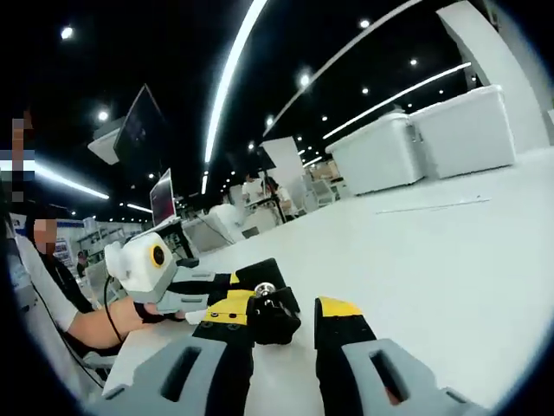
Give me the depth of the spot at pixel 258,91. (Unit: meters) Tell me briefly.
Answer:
Roughly 2.89 m.
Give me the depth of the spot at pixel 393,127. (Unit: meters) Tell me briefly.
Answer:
Roughly 0.54 m.
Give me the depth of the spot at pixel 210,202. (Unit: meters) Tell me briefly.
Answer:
Roughly 4.98 m.
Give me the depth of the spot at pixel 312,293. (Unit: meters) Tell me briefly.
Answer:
Roughly 0.19 m.
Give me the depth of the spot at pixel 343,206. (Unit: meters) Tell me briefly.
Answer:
Roughly 0.74 m.
